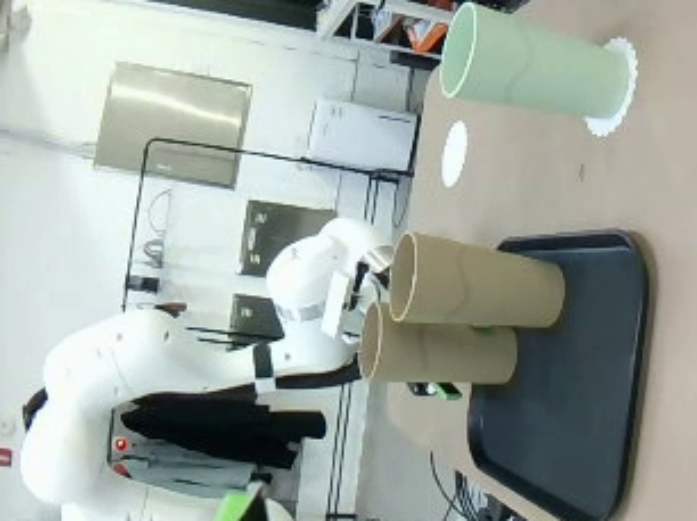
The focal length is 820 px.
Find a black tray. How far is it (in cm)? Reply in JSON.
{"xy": [550, 435], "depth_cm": 78.4}
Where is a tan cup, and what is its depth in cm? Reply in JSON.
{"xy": [443, 278], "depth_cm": 74.1}
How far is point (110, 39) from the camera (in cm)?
426.9
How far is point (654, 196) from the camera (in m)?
0.670
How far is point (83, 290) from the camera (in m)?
4.243
